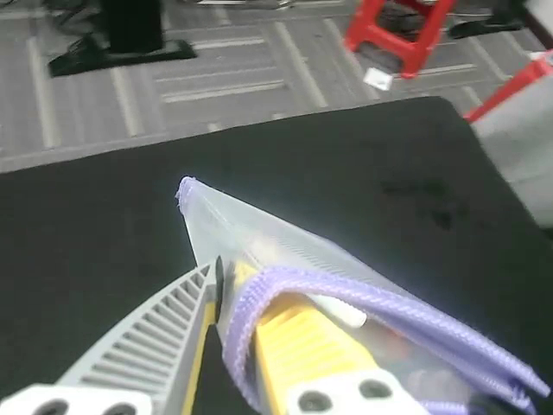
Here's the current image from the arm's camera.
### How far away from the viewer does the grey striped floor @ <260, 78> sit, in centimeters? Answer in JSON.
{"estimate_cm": 125.9}

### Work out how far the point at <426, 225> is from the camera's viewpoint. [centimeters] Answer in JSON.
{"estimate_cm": 40.7}

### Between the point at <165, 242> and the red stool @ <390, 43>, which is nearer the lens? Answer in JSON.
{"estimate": "point at <165, 242>"}

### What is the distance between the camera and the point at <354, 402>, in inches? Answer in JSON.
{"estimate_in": 2.8}

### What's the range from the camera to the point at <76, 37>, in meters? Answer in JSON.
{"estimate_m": 1.182}

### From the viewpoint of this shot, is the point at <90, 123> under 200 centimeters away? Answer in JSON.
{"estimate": true}

